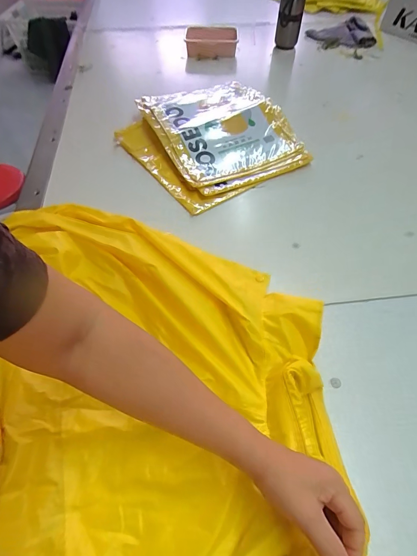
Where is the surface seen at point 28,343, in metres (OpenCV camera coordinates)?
(-0.149, 0.054, 0.252)

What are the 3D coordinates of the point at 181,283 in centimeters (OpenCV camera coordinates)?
(-3.9, 0.8, 45.0)

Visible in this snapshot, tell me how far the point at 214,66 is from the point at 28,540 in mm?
1098

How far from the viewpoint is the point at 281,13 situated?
0.995m

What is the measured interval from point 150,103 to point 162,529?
805 millimetres

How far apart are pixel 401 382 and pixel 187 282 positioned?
331 millimetres

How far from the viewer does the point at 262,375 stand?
1.347ft

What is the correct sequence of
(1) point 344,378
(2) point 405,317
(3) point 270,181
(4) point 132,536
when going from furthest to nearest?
(3) point 270,181
(2) point 405,317
(1) point 344,378
(4) point 132,536

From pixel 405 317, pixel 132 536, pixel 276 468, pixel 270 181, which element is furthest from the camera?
pixel 270 181

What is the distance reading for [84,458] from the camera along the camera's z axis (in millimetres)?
348

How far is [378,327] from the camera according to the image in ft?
1.513

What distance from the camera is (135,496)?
337mm

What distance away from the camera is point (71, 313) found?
26.5 centimetres

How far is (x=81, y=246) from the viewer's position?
18.79 inches

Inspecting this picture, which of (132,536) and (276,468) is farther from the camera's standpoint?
(132,536)

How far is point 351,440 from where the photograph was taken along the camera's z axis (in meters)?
0.376

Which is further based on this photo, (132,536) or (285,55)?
(285,55)

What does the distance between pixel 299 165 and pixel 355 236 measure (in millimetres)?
213

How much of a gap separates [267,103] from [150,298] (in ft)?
1.899

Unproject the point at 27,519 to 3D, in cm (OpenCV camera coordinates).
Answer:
(-18.6, 24.8, 31.1)

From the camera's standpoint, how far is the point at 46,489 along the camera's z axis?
32.9cm

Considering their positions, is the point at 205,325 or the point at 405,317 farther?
the point at 405,317

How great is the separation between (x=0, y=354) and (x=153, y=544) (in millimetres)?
248
